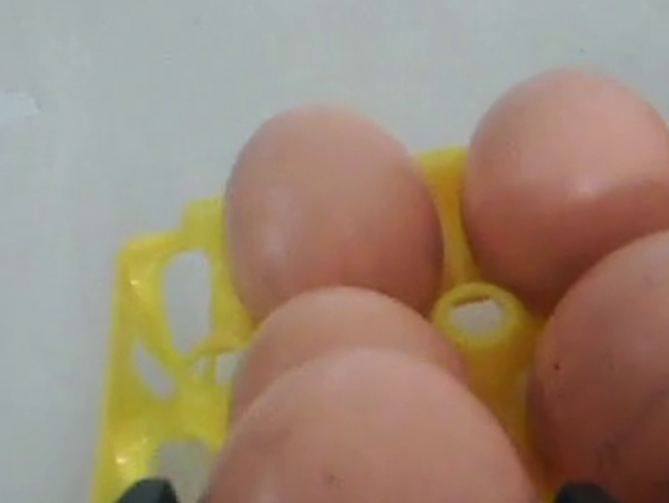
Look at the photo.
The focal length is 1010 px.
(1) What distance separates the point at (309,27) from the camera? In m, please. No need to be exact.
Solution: 0.34 m.
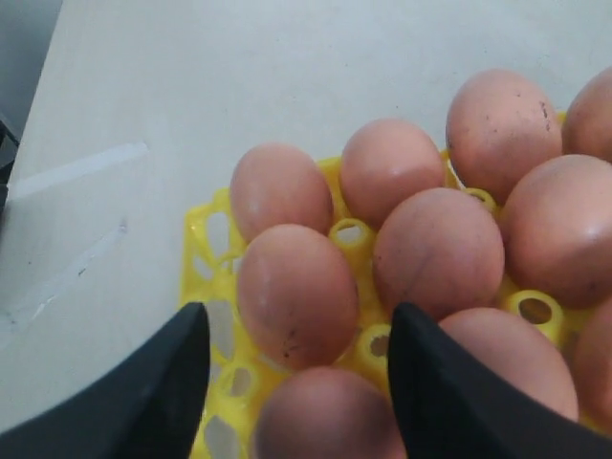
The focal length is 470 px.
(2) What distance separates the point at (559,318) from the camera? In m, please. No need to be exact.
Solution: 0.14 m.
